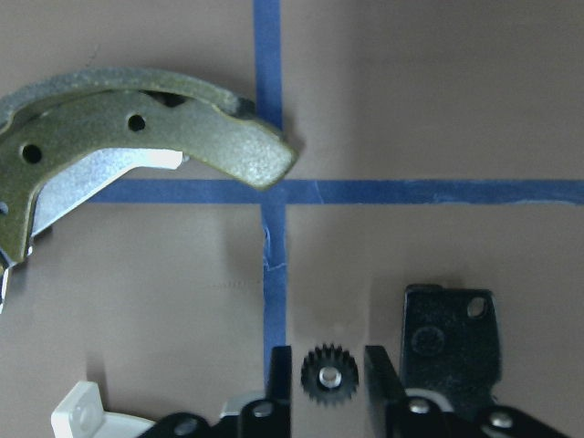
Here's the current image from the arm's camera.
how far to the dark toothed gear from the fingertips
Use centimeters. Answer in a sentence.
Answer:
The gap is 0.3 cm.
